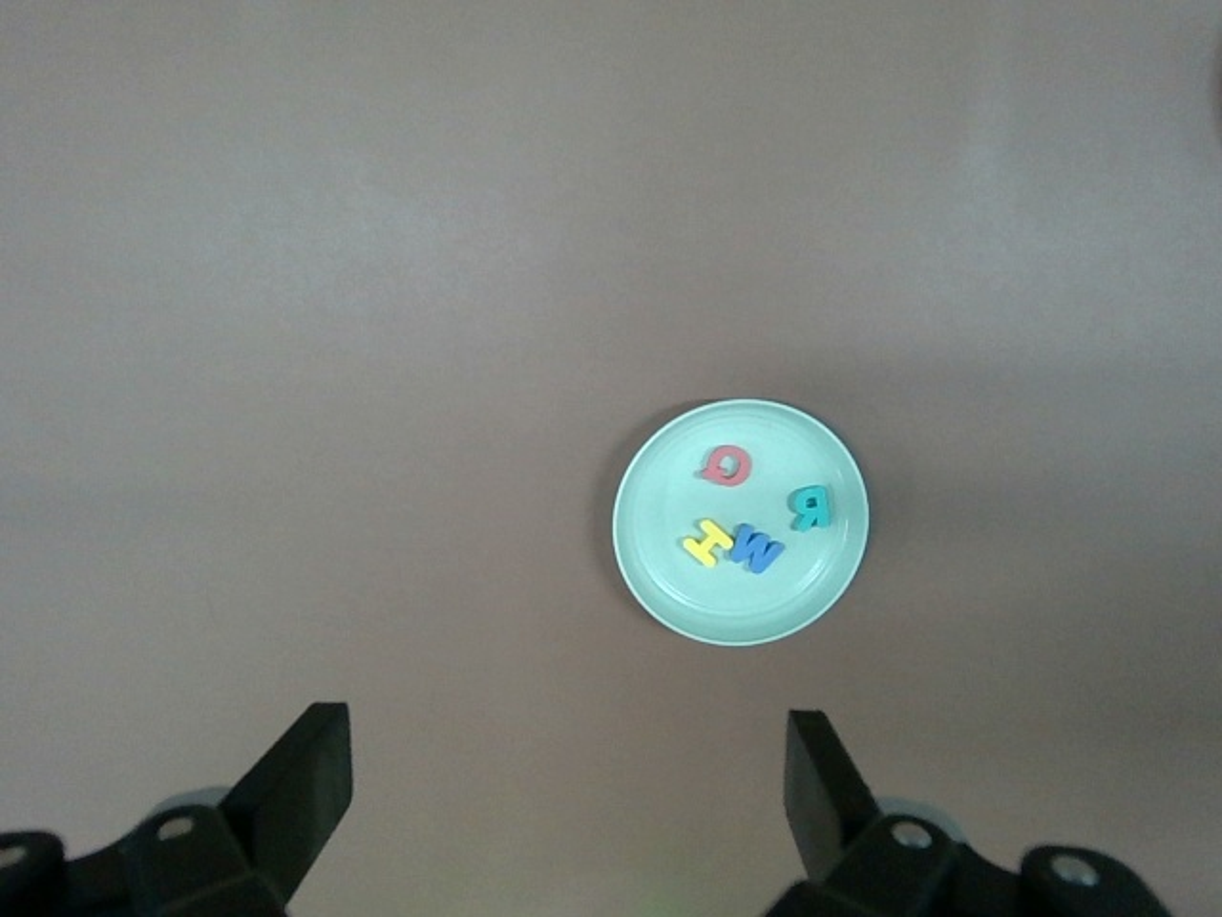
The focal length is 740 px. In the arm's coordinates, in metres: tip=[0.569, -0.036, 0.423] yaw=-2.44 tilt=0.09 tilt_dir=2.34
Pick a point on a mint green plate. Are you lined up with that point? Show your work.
Mint green plate: pixel (659, 495)
Spot straight below the gripper: (600, 447)
Error right in the image ≈ 0.046 m
Error up in the image ≈ -0.040 m
Image right, in the arm's axes = (cos(yaw), sin(yaw)) = (cos(-2.44), sin(-2.44)) = (-0.764, -0.645)
Image up, in the arm's axes = (-sin(yaw), cos(yaw)) = (0.645, -0.764)
Move = error right × image right + error up × image up = 0.046 × (-0.764, -0.645) + (-0.040) × (0.645, -0.764) = (-0.061, 0.001) m
Goal = tip + move = (0.569, -0.036) + (-0.061, 0.001) = (0.508, -0.035) m
Length of the move = √((-0.061)² + 0.001²) = 0.061 m
Lined up (within 0.02 m)? 0.061 ≥ 0.02, so no
